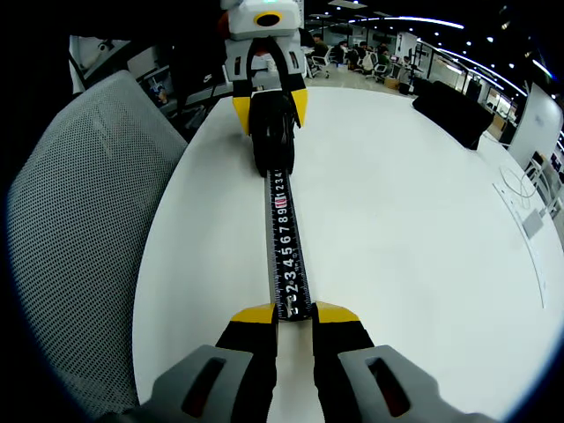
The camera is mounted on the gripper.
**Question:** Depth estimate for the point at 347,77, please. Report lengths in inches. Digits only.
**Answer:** 134.9

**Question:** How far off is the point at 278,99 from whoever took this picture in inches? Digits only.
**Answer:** 6.5

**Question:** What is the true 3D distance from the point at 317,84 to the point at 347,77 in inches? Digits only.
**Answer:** 50.8

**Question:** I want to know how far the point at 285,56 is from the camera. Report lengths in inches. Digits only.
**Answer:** 6.3

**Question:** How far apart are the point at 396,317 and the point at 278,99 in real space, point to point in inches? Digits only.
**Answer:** 8.9

